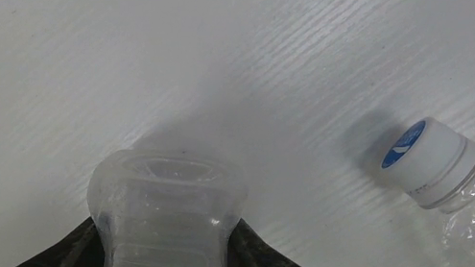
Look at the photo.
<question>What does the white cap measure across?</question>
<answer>2.7 centimeters.</answer>
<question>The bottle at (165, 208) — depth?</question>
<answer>13.4 centimeters.</answer>
